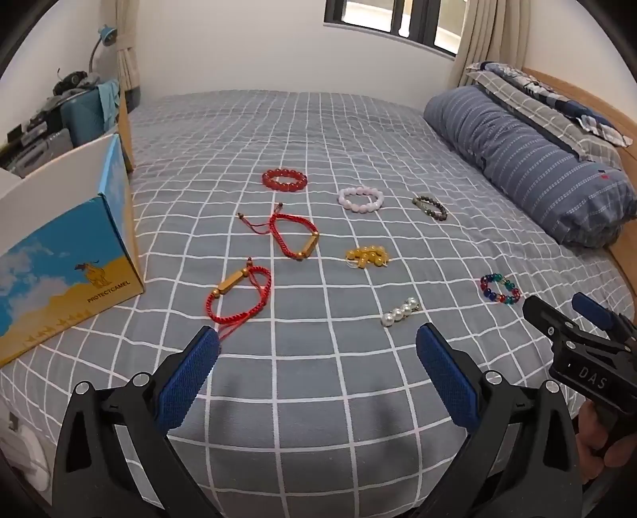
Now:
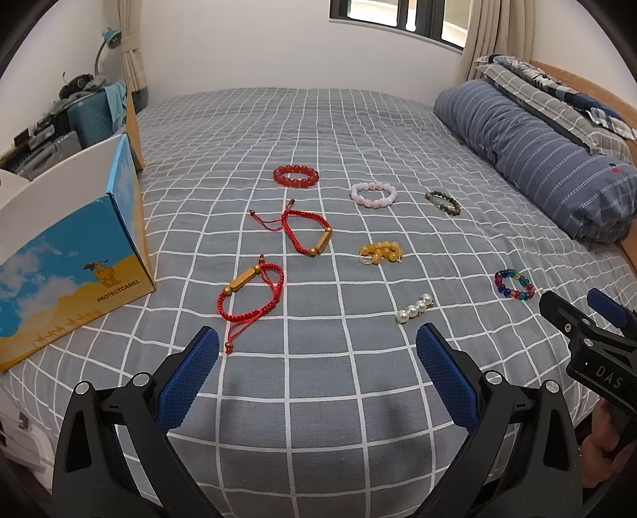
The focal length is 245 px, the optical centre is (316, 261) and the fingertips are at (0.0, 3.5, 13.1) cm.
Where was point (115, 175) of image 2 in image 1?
[107, 176]
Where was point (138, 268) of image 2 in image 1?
[128, 269]
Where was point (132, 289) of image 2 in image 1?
[122, 290]
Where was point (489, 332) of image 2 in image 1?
[474, 336]
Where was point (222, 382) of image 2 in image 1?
[211, 383]
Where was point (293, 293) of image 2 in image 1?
[280, 295]
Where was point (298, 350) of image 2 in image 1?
[285, 352]
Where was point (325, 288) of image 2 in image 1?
[312, 291]
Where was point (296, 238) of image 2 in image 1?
[284, 241]
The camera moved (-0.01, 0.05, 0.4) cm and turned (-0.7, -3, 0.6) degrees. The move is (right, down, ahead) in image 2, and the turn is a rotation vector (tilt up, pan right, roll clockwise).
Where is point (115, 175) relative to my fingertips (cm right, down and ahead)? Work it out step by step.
Same point in image 1: (107, 176)
Lens distortion: too large to triangulate
Depth ≈ 15.1 cm
Right of the camera ≈ -17.8 cm
Down from the camera ≈ -7.6 cm
Offset = (right, down, depth) − fingertips = (-17.8, -7.6, 15.1) − (0.0, 3.5, 13.1) = (-17.8, -11.1, 2.0) cm
Between the fingers? no
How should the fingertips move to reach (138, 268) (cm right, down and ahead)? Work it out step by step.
Same point in image 1: (128, 269)
Lens distortion: too large to triangulate
Depth ≈ 18.5 cm
Right of the camera ≈ -16.7 cm
Down from the camera ≈ 0.6 cm
Offset = (right, down, depth) − fingertips = (-16.7, 0.6, 18.5) − (0.0, 3.5, 13.1) = (-16.7, -2.9, 5.4) cm
Between the fingers? no
